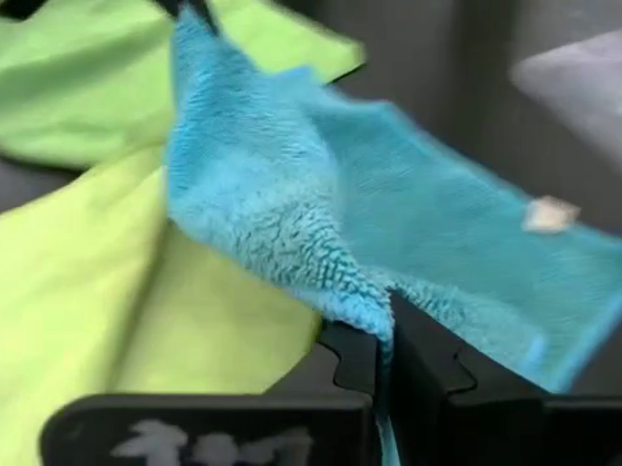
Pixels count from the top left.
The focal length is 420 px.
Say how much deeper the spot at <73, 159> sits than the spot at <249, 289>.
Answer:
Around 0.074 meters deeper.
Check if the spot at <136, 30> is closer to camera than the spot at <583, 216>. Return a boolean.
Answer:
False
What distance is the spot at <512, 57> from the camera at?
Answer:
0.344 meters from the camera.
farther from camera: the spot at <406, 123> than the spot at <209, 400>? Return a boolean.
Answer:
True
